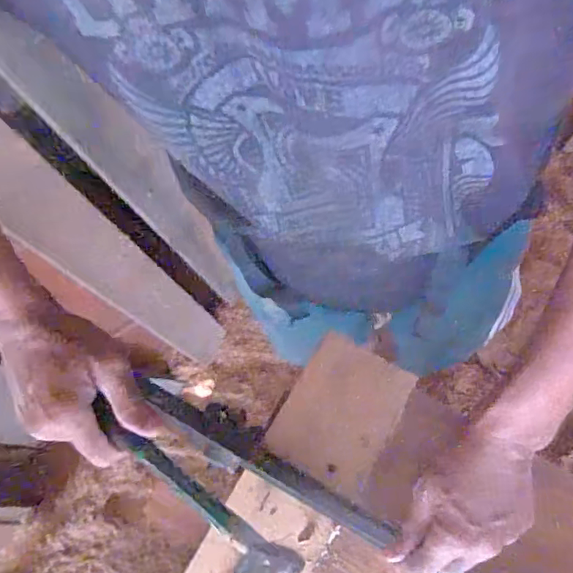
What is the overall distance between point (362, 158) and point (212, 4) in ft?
0.298

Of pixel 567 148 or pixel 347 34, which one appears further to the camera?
pixel 567 148

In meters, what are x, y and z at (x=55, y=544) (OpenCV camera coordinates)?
(-0.471, 0.543, 1.105)

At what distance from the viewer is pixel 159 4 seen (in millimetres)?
236

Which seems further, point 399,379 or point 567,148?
point 399,379

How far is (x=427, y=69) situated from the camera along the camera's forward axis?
23.8 centimetres

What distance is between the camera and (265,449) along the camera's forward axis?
0.486 metres

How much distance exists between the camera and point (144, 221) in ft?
3.027

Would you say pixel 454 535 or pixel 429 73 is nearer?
pixel 429 73

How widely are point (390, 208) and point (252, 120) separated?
0.087m

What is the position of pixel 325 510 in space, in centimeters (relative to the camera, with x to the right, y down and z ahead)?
(3.8, 20.5, 45.8)

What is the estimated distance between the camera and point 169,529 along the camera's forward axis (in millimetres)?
1148

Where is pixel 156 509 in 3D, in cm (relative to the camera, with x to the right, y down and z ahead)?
(-28.1, 50.2, 116.3)

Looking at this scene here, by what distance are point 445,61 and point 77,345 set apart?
1.039 ft

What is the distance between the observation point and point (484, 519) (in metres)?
0.341

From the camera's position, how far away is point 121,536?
1.125 m

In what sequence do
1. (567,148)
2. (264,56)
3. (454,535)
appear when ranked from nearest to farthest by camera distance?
(264,56) < (567,148) < (454,535)

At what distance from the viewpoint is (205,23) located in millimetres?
240

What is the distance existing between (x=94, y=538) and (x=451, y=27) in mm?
1196

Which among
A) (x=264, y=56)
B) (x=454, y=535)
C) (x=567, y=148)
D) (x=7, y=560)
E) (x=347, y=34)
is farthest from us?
(x=7, y=560)

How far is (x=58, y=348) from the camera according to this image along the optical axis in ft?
1.326

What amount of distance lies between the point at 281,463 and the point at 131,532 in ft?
2.682

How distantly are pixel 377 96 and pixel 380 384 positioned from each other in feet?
1.000
